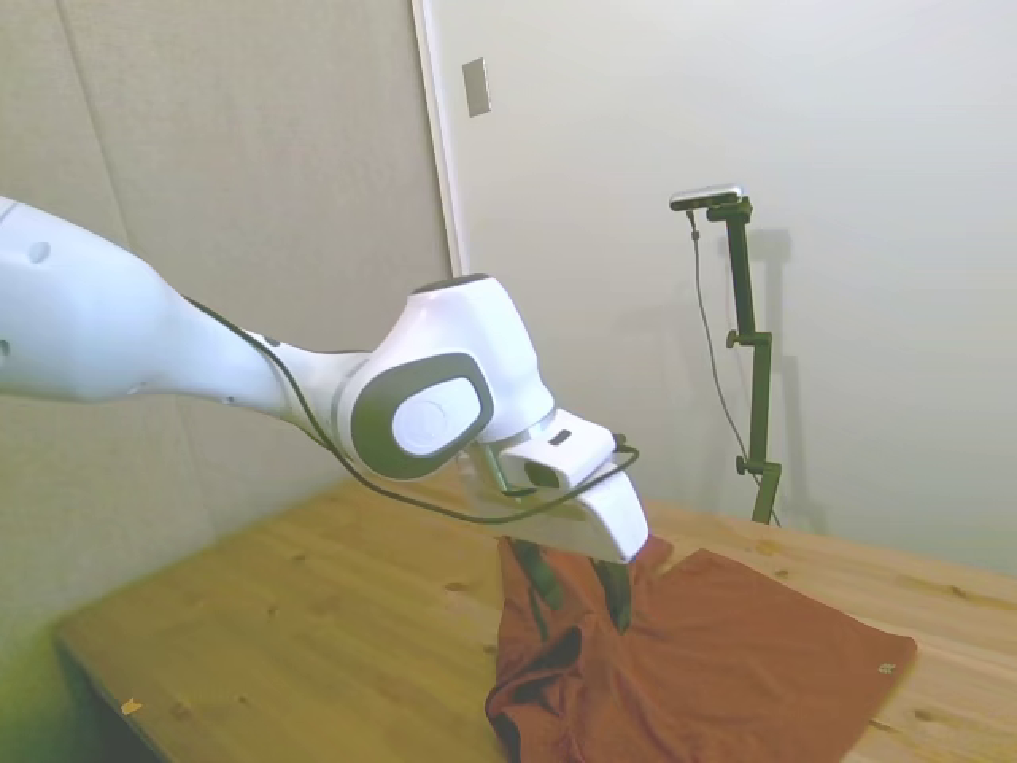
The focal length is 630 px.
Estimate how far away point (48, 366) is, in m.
0.345
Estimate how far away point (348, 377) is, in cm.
48.7
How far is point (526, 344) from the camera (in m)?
0.515
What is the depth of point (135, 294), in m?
0.370
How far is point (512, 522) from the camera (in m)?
0.600
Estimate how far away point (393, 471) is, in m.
0.460
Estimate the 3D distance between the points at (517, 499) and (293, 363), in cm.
23.1
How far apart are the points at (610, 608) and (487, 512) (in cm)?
14.7
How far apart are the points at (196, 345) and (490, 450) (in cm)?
23.6
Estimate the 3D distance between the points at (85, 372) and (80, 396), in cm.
2.3
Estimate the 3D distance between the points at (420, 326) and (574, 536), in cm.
22.1
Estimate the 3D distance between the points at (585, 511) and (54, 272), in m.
0.390
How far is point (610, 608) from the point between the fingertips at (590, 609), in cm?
5.2
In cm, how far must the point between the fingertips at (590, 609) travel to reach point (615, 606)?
6.0
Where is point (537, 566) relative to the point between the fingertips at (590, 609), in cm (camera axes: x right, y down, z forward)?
-5.0, -3.9, 1.0
